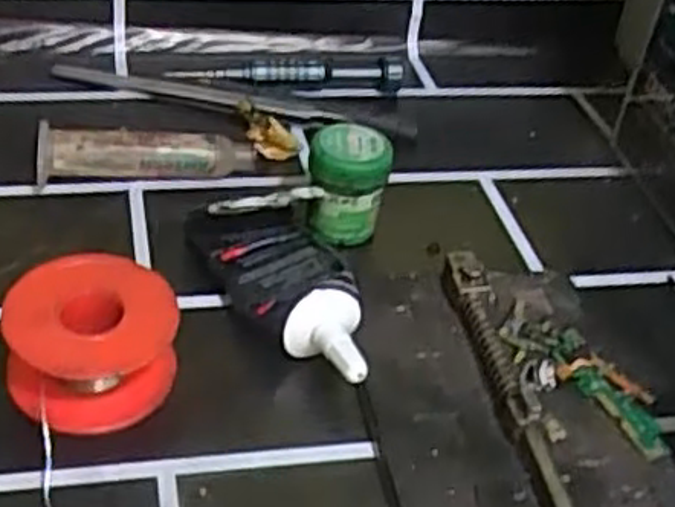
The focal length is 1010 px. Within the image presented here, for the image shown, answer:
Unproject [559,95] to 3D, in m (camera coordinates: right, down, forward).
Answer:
(0.113, -0.081, 0.518)

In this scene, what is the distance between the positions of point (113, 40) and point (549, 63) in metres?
0.231

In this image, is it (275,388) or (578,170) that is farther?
(578,170)

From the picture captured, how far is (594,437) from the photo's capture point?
330 mm

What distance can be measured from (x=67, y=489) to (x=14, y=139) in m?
0.184

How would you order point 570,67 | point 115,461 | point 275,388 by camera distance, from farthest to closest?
point 570,67 > point 275,388 > point 115,461

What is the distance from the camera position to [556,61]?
54.1 centimetres

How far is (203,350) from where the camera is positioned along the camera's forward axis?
13.55 inches

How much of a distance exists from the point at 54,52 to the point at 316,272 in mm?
206

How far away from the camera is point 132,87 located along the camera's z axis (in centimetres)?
46.0

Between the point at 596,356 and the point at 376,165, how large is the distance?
0.102m

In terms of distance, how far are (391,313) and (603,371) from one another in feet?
0.239

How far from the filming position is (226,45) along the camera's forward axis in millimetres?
498

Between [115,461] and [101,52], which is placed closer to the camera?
[115,461]

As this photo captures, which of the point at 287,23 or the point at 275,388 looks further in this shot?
the point at 287,23

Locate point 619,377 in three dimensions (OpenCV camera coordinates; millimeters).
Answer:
(92, 40, 346)

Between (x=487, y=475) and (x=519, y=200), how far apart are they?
6.24 inches

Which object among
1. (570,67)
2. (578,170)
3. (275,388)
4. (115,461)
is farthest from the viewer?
(570,67)

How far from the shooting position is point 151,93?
46.1cm

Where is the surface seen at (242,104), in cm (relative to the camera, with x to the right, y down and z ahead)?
(-4.3, -6.7, 44.8)

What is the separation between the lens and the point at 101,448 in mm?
308

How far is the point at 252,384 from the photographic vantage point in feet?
1.111

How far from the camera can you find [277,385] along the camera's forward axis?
341 mm
